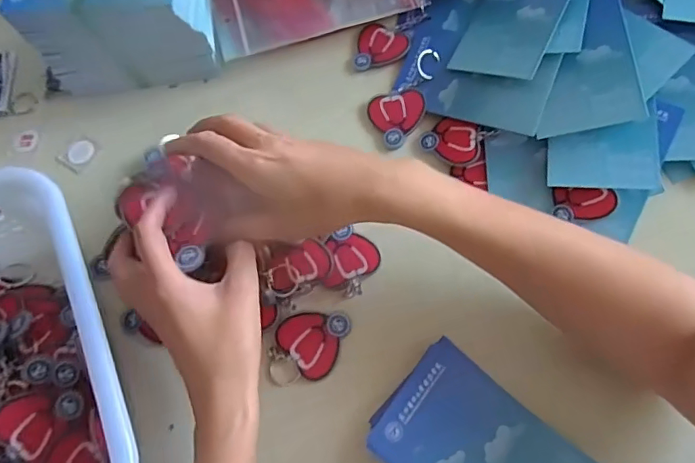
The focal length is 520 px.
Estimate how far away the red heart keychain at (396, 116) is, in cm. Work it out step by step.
Endpoints: (394, 92), (394, 150)
Real size: about 5.0 cm
Size in the image = 150 - 92 = 58 px
Distance = focal length * real size / size in the image = 520 * 5.0 / 58 = 44.8 cm
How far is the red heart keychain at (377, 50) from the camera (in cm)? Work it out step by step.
Endpoints: (356, 46), (409, 46)
Real size: about 5.0 cm
Size in the image = 409 - 356 = 53 px
Distance = focal length * real size / size in the image = 520 * 5.0 / 53 = 49.1 cm
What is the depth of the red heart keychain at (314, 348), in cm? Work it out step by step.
Endpoints: (274, 332), (349, 332)
Real size: about 5.6 cm
Size in the image = 349 - 274 = 75 px
Distance = focal length * real size / size in the image = 520 * 5.6 / 75 = 38.8 cm
